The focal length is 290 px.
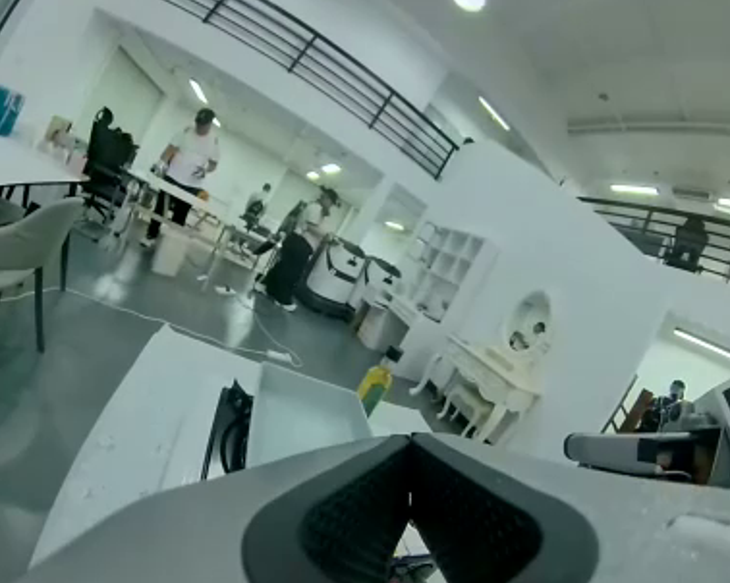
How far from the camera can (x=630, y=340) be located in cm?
162.9

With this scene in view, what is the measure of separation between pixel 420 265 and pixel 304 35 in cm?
394.0

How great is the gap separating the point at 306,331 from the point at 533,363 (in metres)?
2.324

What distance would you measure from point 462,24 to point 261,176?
419.9cm

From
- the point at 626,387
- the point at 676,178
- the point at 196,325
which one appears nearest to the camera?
the point at 626,387

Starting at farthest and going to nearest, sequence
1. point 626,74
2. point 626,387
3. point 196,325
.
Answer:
point 626,74 > point 196,325 > point 626,387

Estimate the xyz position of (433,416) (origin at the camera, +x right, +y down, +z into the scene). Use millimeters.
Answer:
(661, 1259, 2749)

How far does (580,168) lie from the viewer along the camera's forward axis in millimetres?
4636

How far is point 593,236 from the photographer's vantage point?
6.909ft

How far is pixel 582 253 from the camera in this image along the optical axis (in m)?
2.147

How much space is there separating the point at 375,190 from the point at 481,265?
2404 mm

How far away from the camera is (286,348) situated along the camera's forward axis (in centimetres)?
264.1

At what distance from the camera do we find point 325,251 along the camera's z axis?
4.056 meters

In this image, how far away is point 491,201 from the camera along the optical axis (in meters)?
3.373

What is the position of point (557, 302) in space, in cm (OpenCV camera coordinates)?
(165.0, 10.1, 219.3)

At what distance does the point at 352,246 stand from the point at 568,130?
4675 mm

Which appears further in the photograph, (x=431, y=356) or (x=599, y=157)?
(x=599, y=157)

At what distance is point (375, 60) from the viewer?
4010mm

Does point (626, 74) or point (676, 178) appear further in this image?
point (676, 178)

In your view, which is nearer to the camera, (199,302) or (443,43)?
(199,302)

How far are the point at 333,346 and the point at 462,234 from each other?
2003 millimetres

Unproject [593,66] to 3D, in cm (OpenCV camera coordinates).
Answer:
(336.8, -349.8, 293.5)

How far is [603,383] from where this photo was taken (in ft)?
5.522
